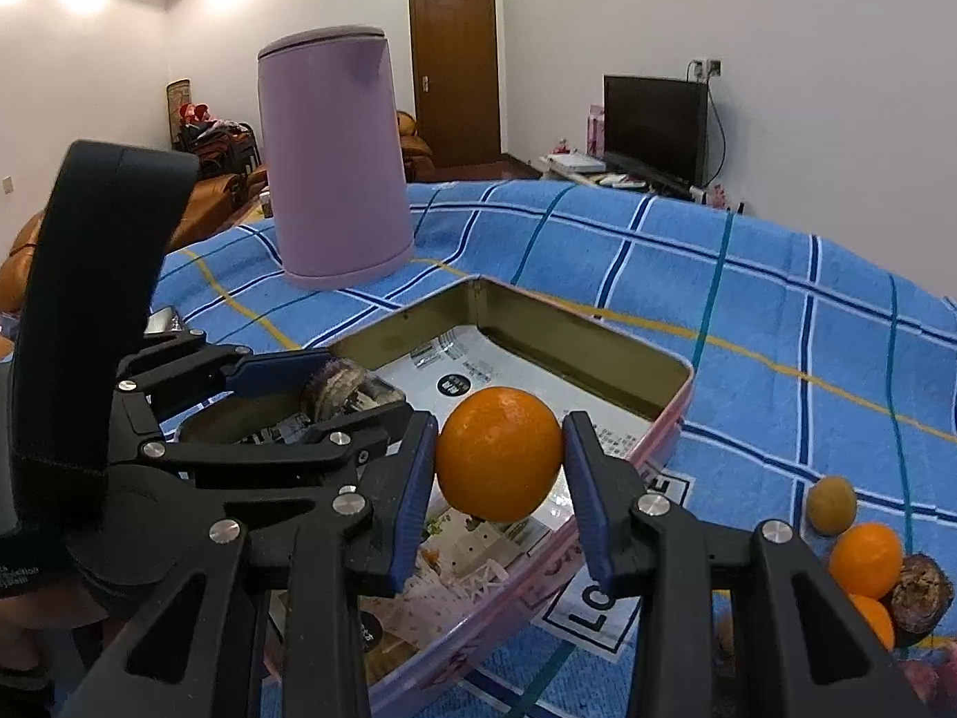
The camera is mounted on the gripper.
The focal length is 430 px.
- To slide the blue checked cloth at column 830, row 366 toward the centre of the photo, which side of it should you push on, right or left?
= right
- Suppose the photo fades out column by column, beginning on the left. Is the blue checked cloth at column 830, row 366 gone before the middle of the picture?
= no
